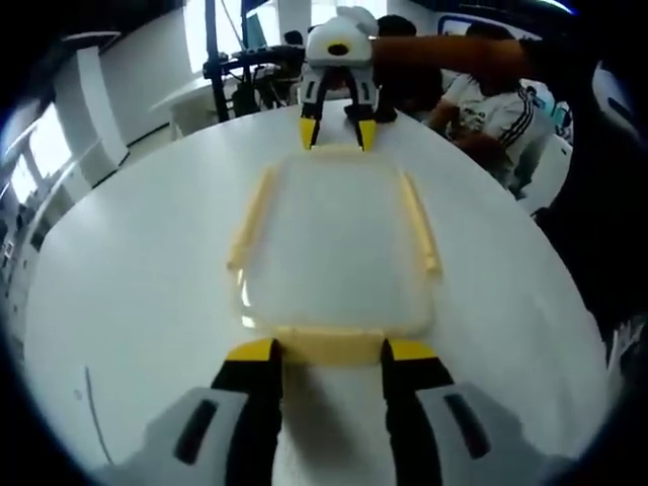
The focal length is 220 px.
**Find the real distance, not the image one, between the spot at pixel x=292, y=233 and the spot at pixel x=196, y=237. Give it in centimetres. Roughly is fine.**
9 cm

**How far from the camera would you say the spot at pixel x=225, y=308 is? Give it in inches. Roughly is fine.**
5 in

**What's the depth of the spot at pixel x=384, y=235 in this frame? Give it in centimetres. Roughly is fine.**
17 cm

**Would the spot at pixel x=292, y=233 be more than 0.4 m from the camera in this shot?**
No

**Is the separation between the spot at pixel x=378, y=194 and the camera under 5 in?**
No

